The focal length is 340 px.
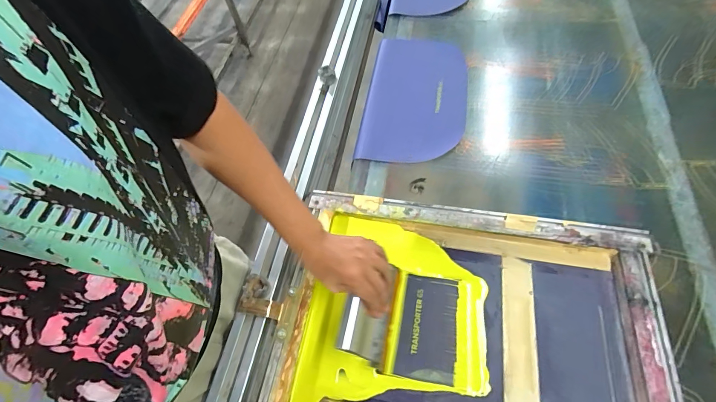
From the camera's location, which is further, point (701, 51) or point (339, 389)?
point (701, 51)

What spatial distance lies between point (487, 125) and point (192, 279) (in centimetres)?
62.5

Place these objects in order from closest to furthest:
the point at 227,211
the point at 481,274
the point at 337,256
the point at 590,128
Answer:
the point at 337,256 → the point at 481,274 → the point at 590,128 → the point at 227,211

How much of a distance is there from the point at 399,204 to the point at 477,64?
46.2 cm

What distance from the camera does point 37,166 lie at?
0.190 metres

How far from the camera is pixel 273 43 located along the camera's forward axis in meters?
2.416

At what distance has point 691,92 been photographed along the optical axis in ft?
2.311

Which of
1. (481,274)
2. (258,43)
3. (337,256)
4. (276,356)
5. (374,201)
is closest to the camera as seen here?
(337,256)

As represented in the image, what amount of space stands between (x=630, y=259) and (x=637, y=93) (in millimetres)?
408

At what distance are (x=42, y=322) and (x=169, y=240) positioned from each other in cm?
11.6

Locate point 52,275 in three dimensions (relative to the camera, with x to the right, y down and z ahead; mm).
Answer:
(-195, 48, 214)

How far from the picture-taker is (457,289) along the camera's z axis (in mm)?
552

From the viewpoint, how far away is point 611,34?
2.708 feet

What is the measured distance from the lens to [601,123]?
2.277 ft

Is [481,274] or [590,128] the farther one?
[590,128]

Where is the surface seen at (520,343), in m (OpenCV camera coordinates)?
(0.245, 0.215, 0.507)

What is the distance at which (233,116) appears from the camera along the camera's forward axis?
16.11 inches

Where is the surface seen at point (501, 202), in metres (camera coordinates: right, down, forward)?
(0.270, 0.002, 0.629)

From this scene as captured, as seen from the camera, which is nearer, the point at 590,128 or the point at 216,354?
the point at 216,354

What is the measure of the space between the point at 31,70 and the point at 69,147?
45mm

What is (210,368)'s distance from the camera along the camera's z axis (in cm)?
53.6

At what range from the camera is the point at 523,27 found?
0.903 m

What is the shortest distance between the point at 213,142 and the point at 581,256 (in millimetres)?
584
